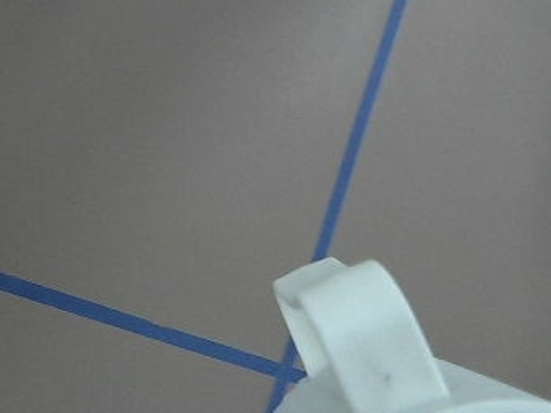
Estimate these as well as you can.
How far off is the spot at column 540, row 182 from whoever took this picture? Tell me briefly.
Close to 597 mm.
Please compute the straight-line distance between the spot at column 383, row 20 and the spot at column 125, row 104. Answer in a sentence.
I'd say 197 mm.
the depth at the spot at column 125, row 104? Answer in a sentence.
Its depth is about 468 mm.
